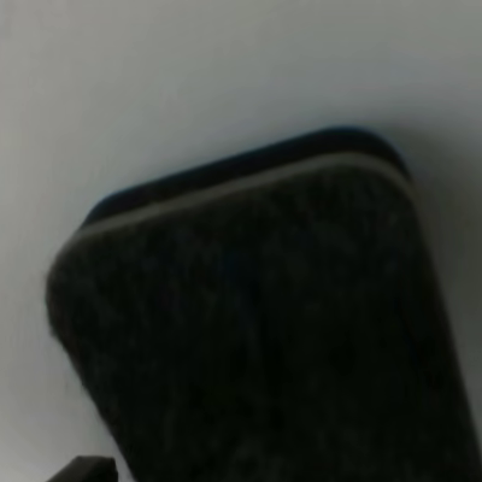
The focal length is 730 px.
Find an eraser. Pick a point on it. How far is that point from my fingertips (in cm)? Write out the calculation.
Where the fingertips would meet: at (339, 471), depth ≈ 12.4 cm
Eraser: at (277, 384), depth ≈ 9.5 cm
Ahead = object depth − fingertip depth = 9.5 − 12.4 = -2.9 cm
Right of the fingertips ≈ -0.9 cm
Down from the fingertips ≈ -1.8 cm
Straight-line distance = √(ahead² + right² + down²) = √((-2.9)² + (-0.9)² + (-1.8)²) = 3.5 cm
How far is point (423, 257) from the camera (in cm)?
8.9
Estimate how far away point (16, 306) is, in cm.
10.8
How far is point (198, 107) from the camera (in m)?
0.097
